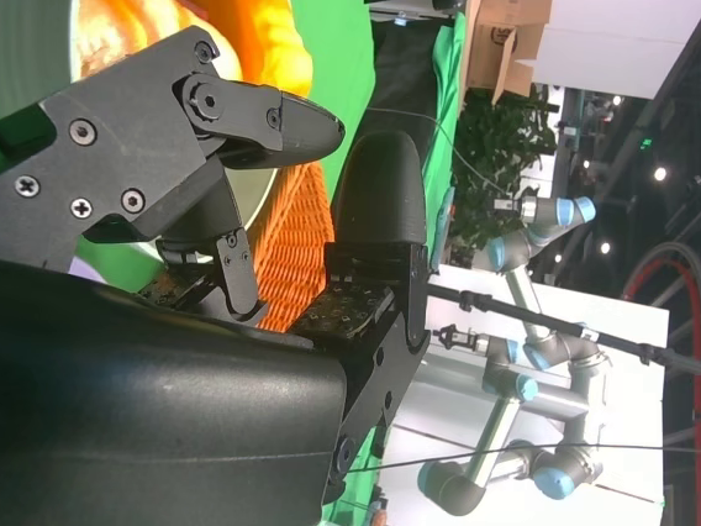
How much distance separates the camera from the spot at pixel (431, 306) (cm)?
211.1 centimeters

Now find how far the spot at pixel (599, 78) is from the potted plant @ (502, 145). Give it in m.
1.584 meters

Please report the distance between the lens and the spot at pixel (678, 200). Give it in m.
4.768 meters

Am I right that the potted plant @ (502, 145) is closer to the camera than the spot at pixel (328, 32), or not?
No

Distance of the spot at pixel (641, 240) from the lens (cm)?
537.6 centimeters

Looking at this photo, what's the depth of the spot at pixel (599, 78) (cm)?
261.7 centimeters

